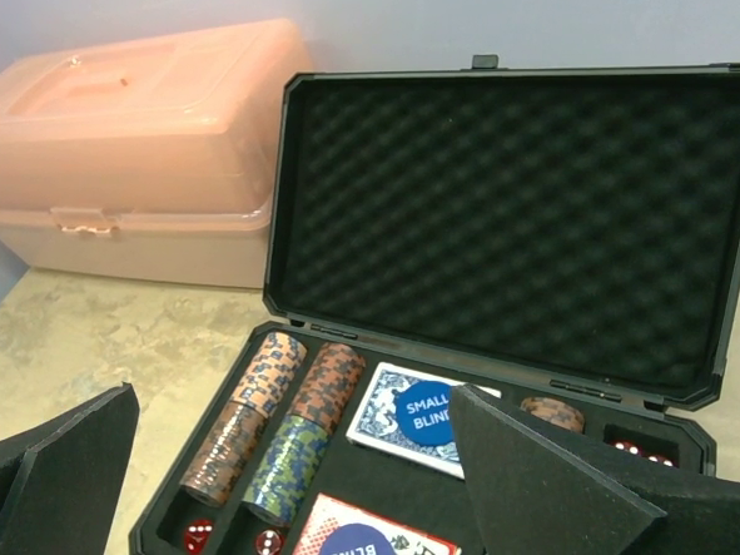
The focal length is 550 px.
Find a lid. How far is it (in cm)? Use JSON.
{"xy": [515, 209], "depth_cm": 39.7}
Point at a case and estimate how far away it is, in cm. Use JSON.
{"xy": [105, 154], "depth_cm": 50.1}
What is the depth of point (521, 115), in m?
0.388
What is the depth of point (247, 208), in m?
0.486
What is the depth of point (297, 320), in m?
0.479
